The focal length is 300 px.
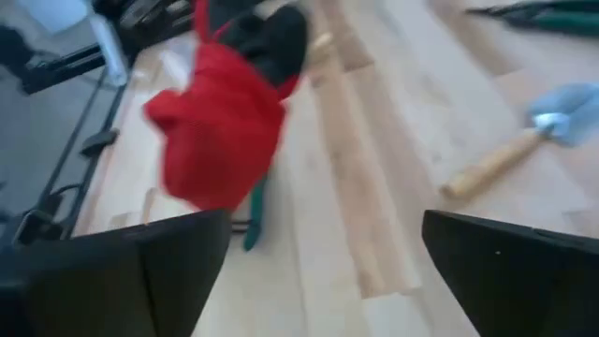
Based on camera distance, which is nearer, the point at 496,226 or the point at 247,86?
the point at 496,226

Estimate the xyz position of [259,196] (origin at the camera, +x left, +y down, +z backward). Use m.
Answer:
(0.039, 0.027, -0.302)

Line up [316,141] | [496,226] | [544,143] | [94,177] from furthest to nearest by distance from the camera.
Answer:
1. [94,177]
2. [316,141]
3. [544,143]
4. [496,226]

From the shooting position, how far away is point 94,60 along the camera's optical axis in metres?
0.618

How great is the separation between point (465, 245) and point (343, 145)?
22.9 centimetres

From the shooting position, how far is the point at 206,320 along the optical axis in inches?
9.90

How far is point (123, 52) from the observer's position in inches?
22.57

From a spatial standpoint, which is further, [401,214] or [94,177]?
[94,177]

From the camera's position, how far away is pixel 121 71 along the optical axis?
0.548m

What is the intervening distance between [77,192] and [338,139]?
355mm

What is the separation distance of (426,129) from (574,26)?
0.178 metres

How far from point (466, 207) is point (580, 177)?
83 mm

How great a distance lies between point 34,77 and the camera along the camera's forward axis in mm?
620

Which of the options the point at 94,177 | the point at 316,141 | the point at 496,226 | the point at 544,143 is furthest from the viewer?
the point at 94,177

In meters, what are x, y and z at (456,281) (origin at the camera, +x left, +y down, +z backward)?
(-0.049, 0.035, -0.094)

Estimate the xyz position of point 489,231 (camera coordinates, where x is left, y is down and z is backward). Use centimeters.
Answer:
(-5.0, 1.7, -8.0)

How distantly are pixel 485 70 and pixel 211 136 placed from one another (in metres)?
0.293

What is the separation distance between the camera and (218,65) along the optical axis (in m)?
0.172

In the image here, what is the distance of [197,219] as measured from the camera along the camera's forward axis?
89 mm

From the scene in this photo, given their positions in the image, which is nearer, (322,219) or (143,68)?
(322,219)

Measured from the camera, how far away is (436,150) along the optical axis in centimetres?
27.7

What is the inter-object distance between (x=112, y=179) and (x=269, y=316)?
0.292 m

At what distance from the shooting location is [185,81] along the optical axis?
0.484 m
